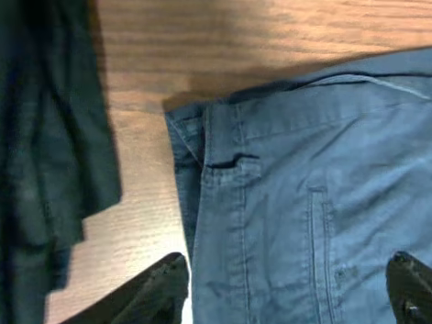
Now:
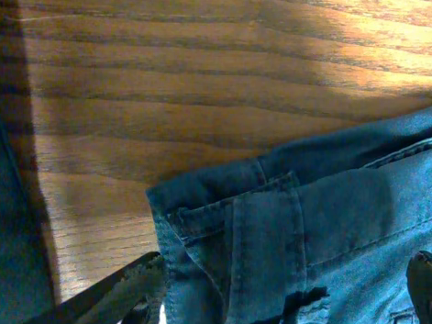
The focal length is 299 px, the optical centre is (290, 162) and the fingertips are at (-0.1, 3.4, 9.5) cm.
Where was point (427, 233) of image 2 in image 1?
[318, 132]
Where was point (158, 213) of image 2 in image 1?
[170, 121]
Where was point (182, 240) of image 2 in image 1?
[183, 138]
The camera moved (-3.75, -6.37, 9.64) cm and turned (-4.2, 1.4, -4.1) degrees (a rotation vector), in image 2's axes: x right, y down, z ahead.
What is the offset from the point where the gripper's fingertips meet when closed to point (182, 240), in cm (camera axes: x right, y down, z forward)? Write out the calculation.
In image 1: (183, 138)
Lens distortion: small
Corrected for the turn = (183, 138) rotated by (4.2, -1.4, 4.1) degrees = (176, 107)
Parallax in y = 107 - 240 = -133 px
Pixels from centre = 107 - 162 = -55 px
Depth = (focal length * move down - pixels from centre * move ahead) / parallax = (299 * (-6.37) - (-55) * 9.64) / (-133) = (-1904.63 - (-530.2)) / (-133) = -1374.43 / (-133) = 10.3 cm
Right of the camera = (x - centre x) * depth / focal length = (182 - 290) * 10.3 / 299 = -3.7 cm
Down from the camera = (y - centre y) * depth / focal length = (240 - 162) * 10.3 / 299 = 2.7 cm
Offset = (right, down, depth) - fingertips = (-3.7, 2.7, 10.3) - (-0.1, 3.4, 9.5) = (-3.6, -0.7, 0.8) cm
Between the fingers? maybe
